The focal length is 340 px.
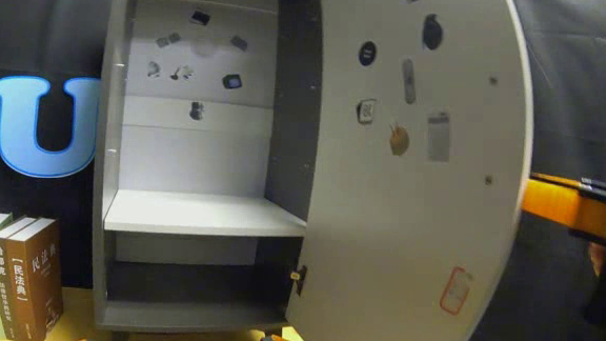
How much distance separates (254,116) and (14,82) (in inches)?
26.56

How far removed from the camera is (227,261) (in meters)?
0.784

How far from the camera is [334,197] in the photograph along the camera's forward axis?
51.8 centimetres

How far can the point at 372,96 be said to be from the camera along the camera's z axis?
0.451m

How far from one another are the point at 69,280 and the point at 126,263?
318mm

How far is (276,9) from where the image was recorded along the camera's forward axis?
0.804 meters

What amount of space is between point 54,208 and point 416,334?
0.910m

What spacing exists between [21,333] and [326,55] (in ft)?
2.736

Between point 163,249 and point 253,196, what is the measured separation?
26.7cm

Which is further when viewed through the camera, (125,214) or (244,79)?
(244,79)

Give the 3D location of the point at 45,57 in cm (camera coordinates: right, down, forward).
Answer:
(-67.0, -38.1, 67.8)

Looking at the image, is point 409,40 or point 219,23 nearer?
point 409,40

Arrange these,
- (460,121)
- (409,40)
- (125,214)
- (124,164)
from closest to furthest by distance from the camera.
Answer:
(460,121) < (409,40) < (125,214) < (124,164)

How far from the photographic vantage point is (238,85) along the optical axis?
78.9cm

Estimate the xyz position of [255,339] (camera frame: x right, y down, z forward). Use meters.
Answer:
(-0.076, 0.419, 0.655)

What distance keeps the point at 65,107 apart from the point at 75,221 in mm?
373

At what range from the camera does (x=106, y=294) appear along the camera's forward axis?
1.570 ft

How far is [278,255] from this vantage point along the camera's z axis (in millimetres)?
692

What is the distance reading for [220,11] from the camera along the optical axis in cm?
74.6

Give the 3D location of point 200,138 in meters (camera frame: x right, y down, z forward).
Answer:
(-0.239, -0.088, 0.764)

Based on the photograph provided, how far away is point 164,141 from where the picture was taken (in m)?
0.728

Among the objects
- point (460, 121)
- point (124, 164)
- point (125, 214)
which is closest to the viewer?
point (460, 121)

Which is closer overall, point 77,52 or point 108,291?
point 108,291
